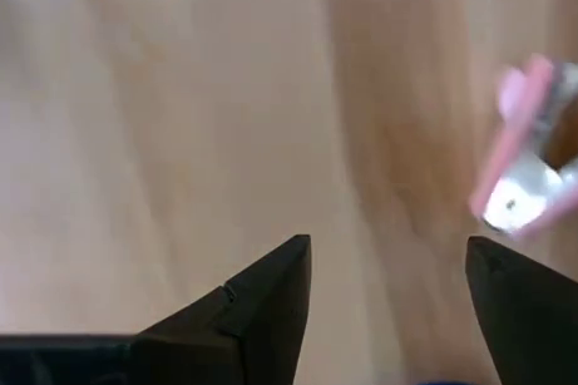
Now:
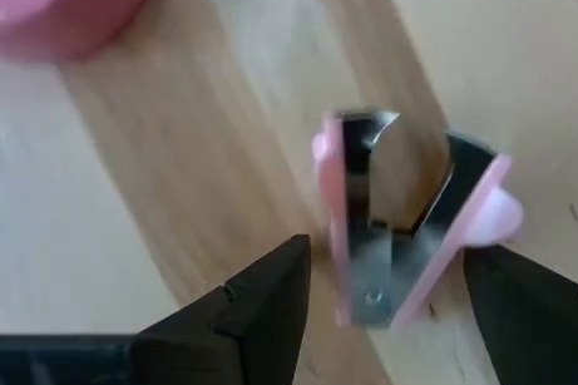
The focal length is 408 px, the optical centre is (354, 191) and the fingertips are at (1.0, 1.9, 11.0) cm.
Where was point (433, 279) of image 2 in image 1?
[568, 207]
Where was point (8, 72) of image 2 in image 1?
out of view
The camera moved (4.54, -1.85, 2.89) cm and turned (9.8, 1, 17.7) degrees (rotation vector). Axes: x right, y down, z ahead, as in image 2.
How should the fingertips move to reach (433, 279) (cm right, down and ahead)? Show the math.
In image 1: (568, 207)
Lens distortion: small
Corrected for the turn = (568, 207) rotated by (-9.8, -1, -17.7) degrees = (566, 211)
Shift in x = 566 - 433 = 133 px
Pixels from centre = 566 - 354 = 212 px
Depth = (focal length · move right - pixels from centre · move ahead) / shift = (408 · 4.54 - 212 · 2.89) / 133 = (1852.32 - 612.68) / 133 = 1239.64 / 133 = 9.3 cm
Right of the camera = (x - centre x) · depth / focal length = (433 - 354) · 9.3 / 408 = 1.8 cm
Down from the camera = (y - centre y) · depth / focal length = (279 - 191) · 9.3 / 408 = 2.0 cm
From the fingertips = (right, down, depth) - fingertips = (1.8, 2.0, 9.3) - (1.0, 1.9, 11.0) = (0.8, 0.1, -1.7) cm
Between the fingers? yes
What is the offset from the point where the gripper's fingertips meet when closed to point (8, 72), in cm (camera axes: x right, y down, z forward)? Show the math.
In image 1: out of view, so can't triangulate
Estimated depth ≈ 10.7 cm
Right of the camera = (x - centre x) · depth / focal length = (8 - 354) · 10.7 / 408 = -9.1 cm
Down from the camera = (y - centre y) · depth / focal length = (72 - 191) · 10.7 / 408 = -3.1 cm
From the fingertips = (right, down, depth) - fingertips = (-9.1, -3.1, 10.7) - (1.0, 1.9, 11.0) = (-10.1, -5.0, -0.3) cm
Between the fingers? no
